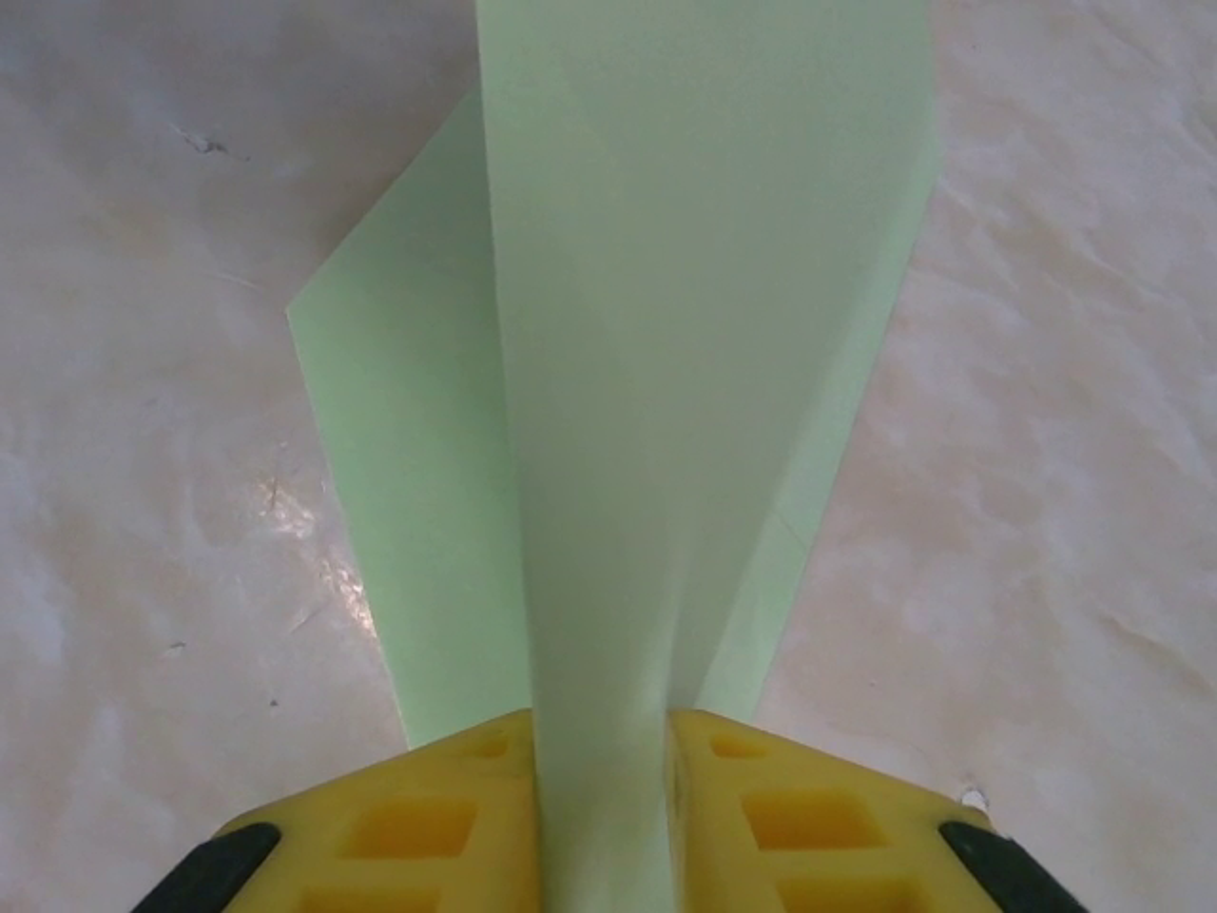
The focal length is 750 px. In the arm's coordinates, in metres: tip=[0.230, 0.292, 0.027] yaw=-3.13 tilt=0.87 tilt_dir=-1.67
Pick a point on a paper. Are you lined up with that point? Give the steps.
Paper: pixel (666, 383)
Where the gripper would land if lowered vertically: (596, 754)
Gap right in the image ~ 0.012 m
Gap up in the image ~ 0.061 m
Image right, in the arm's axes = (cos(yaw), sin(yaw)) = (cos(-3.13), sin(-3.13)) = (-1.000, -0.012)
Image up, in the arm's axes = (-sin(yaw), cos(yaw)) = (0.012, -1.000)
Move = gap right * image right + gap up * image up = 0.012 * (-1.000, -0.012) + 0.061 * (0.012, -1.000) = (-0.011, -0.061) m
Goal = tip + move = (0.230, 0.292) + (-0.011, -0.061) = (0.219, 0.231) m
Distance to move = sqrt((-0.011)**2 + (-0.061)**2) = 0.062 m
Lined up (within 0.02 m)? 0.062 >= 0.02, so no
